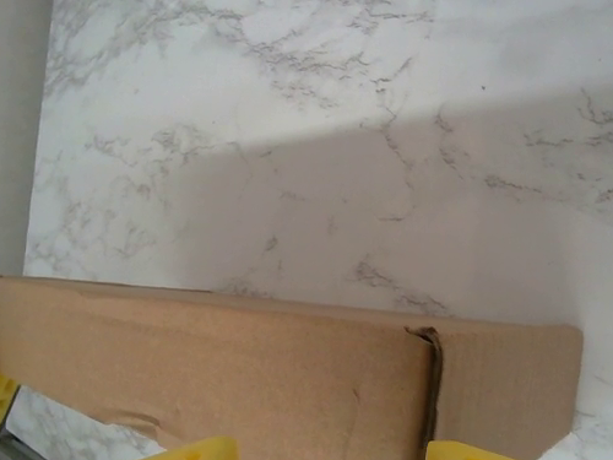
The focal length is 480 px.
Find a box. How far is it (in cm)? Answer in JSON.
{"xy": [334, 395], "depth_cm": 12.4}
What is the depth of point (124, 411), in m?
0.182
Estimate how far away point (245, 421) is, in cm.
14.3
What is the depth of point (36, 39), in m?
0.694
